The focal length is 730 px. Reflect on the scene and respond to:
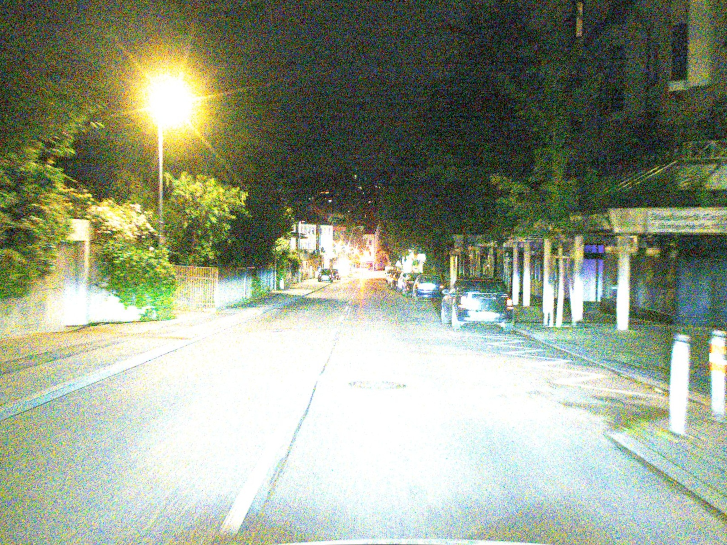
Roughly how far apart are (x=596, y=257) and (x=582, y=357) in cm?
1565

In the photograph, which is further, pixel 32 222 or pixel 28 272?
pixel 32 222

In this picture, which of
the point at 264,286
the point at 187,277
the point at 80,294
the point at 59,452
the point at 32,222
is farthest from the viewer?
the point at 264,286

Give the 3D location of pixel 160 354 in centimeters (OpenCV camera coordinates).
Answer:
(-370, 142, 1345)

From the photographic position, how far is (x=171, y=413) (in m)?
8.10

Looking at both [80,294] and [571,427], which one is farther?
[80,294]

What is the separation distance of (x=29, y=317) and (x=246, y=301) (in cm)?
1744

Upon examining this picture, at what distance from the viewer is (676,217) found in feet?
57.7

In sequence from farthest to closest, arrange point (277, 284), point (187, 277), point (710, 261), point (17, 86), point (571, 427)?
point (277, 284), point (187, 277), point (710, 261), point (17, 86), point (571, 427)

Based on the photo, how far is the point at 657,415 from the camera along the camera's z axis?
8.09 meters

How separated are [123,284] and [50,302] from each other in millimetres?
4599

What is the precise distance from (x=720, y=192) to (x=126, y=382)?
46.9 feet

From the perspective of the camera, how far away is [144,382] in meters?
10.4

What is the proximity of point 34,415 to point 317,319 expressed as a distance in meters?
15.8

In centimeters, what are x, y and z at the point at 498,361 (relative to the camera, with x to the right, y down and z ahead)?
(238, 151, 1292)

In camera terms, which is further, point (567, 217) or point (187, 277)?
point (187, 277)

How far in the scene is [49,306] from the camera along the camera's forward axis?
16.7m

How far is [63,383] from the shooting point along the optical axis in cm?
965

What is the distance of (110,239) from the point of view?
21878mm

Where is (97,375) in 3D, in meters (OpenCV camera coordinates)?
(-3.73, 1.38, 10.38)

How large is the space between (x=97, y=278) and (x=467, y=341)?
1117 centimetres

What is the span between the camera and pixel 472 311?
1990cm

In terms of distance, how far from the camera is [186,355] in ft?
45.0
